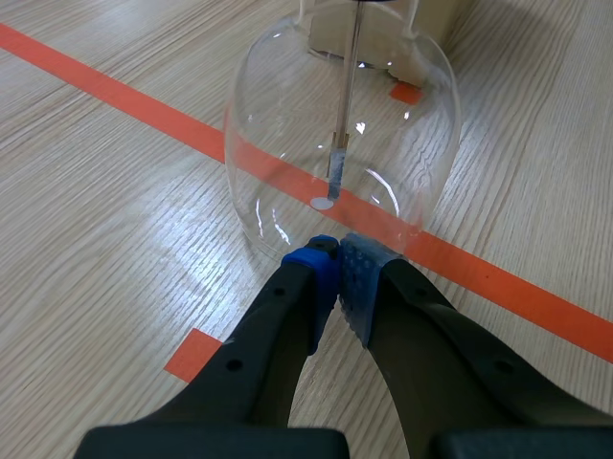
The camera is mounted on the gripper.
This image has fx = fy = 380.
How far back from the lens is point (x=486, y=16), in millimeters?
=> Depth: 318 millimeters.
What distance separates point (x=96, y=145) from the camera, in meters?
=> I'd say 0.213 meters.
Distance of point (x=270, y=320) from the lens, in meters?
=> Approximately 0.080 meters.
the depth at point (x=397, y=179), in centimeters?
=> About 21.2 centimeters from the camera.
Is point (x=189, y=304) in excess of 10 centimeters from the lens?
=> yes
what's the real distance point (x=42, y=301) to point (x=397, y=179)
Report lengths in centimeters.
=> roughly 18.4 centimeters
